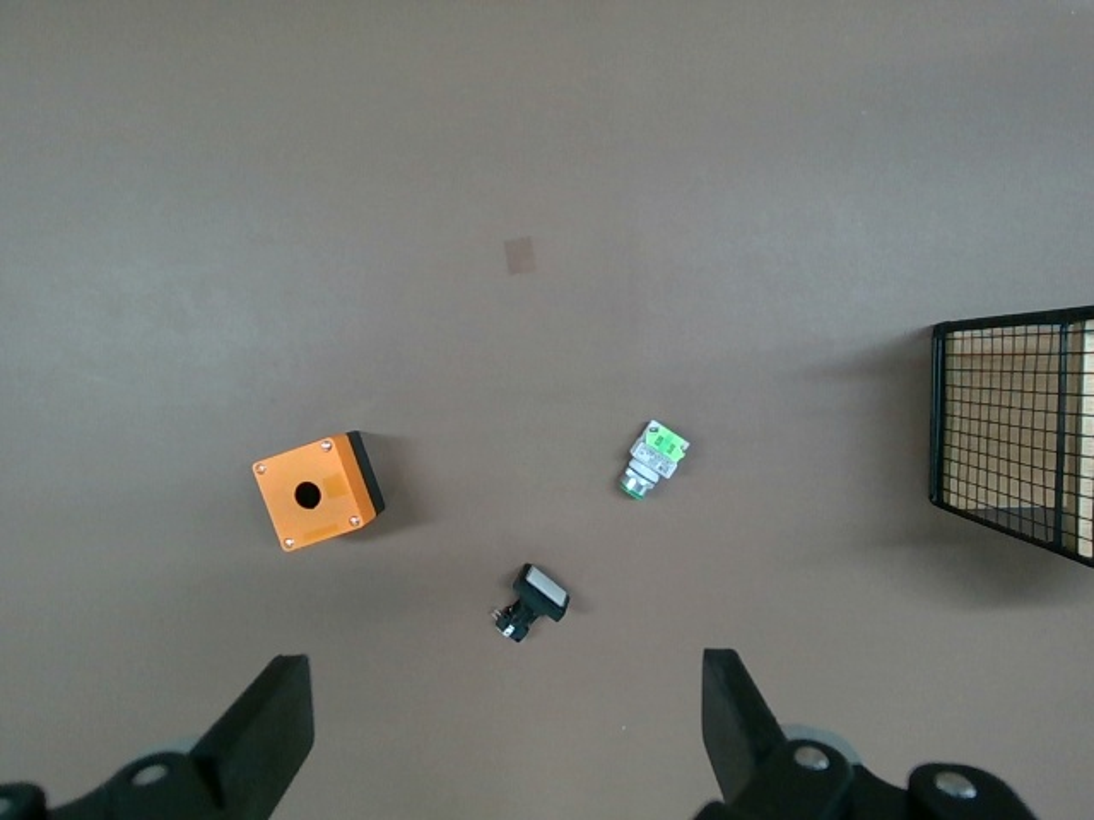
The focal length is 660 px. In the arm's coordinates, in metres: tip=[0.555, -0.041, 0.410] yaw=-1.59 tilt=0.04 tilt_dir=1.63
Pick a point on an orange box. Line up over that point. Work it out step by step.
Orange box: at (320, 491)
Spot straight below the gripper: (562, 444)
Offset right in the image ~ -0.192 m
Offset up in the image ~ -0.026 m
Image right, in the arm's axes = (cos(yaw), sin(yaw)) = (cos(-1.59), sin(-1.59)) = (-0.019, -1.000)
Image up, in the arm's axes = (-sin(yaw), cos(yaw)) = (1.000, -0.019)
Move = offset right * image right + offset up * image up = -0.192 * (-0.019, -1.000) + (-0.026) * (1.000, -0.019) = (-0.022, 0.192) m
Target = tip + move = (0.555, -0.041) + (-0.022, 0.192) = (0.533, 0.151) m
Length of the move = sqrt((-0.022)**2 + 0.192**2) = 0.193 m
Lined up already (within 0.02 m)? 0.193 >= 0.02, so no
